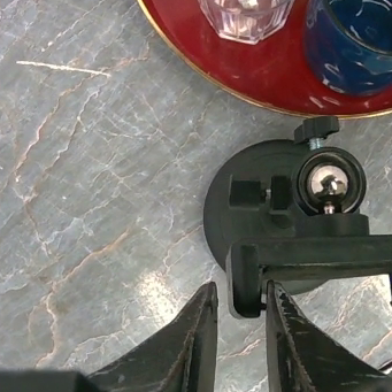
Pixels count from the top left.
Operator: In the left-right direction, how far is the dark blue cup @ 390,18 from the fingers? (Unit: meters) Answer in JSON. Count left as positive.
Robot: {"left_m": -0.106}
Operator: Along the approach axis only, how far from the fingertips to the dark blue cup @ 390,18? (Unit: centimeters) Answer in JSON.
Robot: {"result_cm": 24.7}
